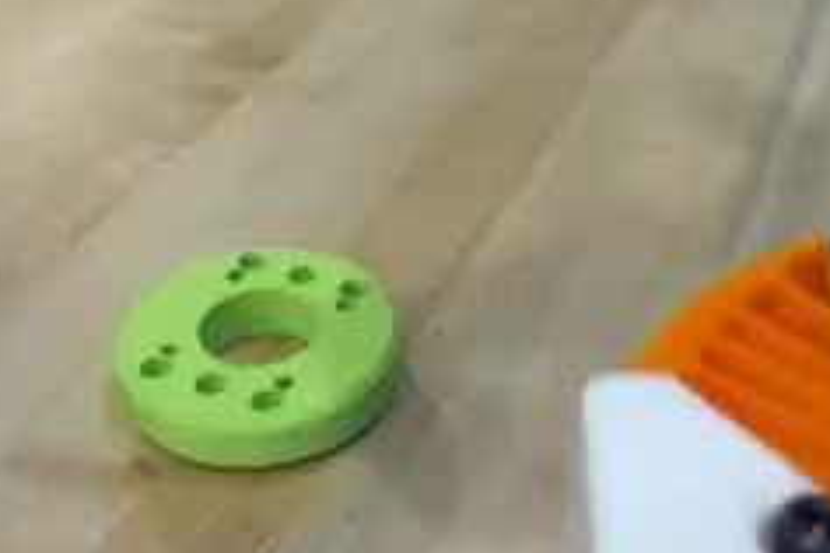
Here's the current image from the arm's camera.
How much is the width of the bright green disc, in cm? 8.5 centimeters
